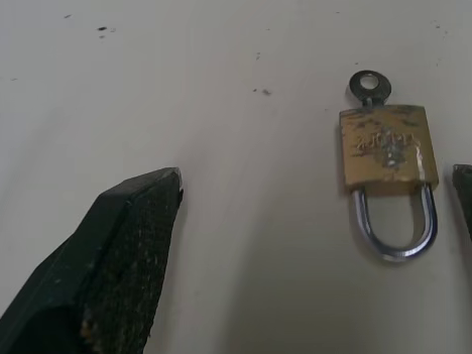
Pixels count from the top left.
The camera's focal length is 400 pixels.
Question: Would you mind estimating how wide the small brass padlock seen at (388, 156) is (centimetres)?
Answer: 2.2 centimetres.

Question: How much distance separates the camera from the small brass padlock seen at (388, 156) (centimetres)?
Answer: 9.9 centimetres.

